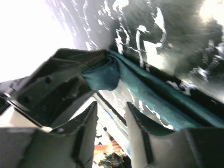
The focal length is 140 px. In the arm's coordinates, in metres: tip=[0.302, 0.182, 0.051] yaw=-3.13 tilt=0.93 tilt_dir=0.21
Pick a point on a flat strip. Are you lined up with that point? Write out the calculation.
Flat strip: pixel (164, 105)
Spot straight below the gripper: (136, 85)
Offset right in the picture ≈ 0.038 m
Offset up in the picture ≈ 0.011 m (measured parallel to the ground, though from here the point appears below the landing spot)
Picture right, in the arm's axes = (cos(yaw), sin(yaw)) = (cos(-3.13), sin(-3.13)) = (-1.000, -0.012)
Picture up, in the arm's axes = (-sin(yaw), cos(yaw)) = (0.012, -1.000)
Move = offset right × picture right + offset up × picture up = 0.038 × (-1.000, -0.012) + 0.011 × (0.012, -1.000) = (-0.038, -0.011) m
Target = tip + move = (0.302, 0.182) + (-0.038, -0.011) = (0.264, 0.171) m
Distance to move = √((-0.038)² + (-0.011)²) = 0.040 m
Lined up (within 0.02 m)? 0.040 ≥ 0.02, so no
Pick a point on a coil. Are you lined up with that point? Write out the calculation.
Coil: pixel (102, 76)
Spot straight below the gripper: (136, 85)
Offset right in the picture ≈ -0.038 m
Offset up in the picture ≈ -0.007 m (measured parallel to the ground, though from here the point appears above the landing spot)
Picture right, in the arm's axes = (cos(yaw), sin(yaw)) = (cos(-3.13), sin(-3.13)) = (-1.000, -0.012)
Picture up, in the arm's axes = (-sin(yaw), cos(yaw)) = (0.012, -1.000)
Move = offset right × picture right + offset up × picture up = -0.038 × (-1.000, -0.012) + (-0.007) × (0.012, -1.000) = (0.038, 0.007) m
Target = tip + move = (0.302, 0.182) + (0.038, 0.007) = (0.340, 0.189) m
Distance to move = √(0.038² + 0.007²) = 0.039 m
Lined up (within 0.02 m)? 0.039 ≥ 0.02, so no
